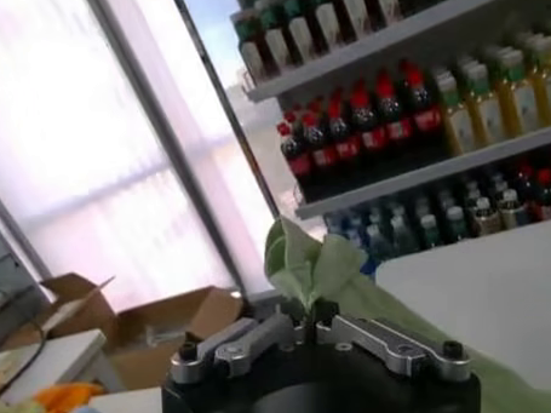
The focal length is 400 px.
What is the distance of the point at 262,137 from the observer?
1687mm

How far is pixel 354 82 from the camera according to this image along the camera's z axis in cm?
128.2

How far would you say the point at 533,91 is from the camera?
0.92 metres

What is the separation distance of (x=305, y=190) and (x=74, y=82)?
1.36 m

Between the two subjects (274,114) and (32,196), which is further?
(32,196)

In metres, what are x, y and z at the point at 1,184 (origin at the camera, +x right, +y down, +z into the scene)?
(-1.511, -0.120, 2.216)

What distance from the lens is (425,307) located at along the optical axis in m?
0.47

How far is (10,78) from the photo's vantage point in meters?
1.94

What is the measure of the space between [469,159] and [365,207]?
0.38 metres

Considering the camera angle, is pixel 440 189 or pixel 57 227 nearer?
pixel 440 189

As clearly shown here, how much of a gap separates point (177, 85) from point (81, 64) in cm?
47.5

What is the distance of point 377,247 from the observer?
1155 mm

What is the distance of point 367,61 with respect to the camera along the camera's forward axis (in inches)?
49.98

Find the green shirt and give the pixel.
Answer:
(319, 265)

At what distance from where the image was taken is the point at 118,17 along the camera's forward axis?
5.570 feet

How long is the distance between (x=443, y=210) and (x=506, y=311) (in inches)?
30.19

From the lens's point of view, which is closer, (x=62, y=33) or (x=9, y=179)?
(x=62, y=33)

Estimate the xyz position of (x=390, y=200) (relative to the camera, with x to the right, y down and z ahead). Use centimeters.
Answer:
(36.6, -1.9, 126.1)
